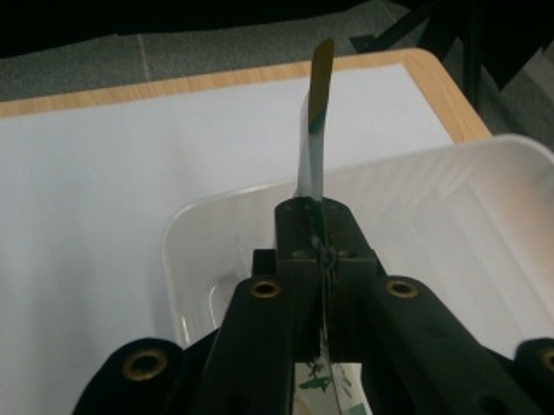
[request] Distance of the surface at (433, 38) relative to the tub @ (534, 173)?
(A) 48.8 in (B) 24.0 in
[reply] (A) 48.8 in
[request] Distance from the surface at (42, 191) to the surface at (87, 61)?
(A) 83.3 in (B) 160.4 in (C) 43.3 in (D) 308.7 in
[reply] (C) 43.3 in
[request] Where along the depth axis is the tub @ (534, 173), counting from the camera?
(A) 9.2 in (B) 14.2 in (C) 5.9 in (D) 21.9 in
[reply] (A) 9.2 in
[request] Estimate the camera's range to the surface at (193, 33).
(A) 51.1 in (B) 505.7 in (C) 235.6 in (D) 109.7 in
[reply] (A) 51.1 in
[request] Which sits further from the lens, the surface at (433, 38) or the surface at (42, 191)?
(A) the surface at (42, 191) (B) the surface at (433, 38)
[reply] (B) the surface at (433, 38)
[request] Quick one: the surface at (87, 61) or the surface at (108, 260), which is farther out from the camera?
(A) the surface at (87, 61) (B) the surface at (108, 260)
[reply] (A) the surface at (87, 61)
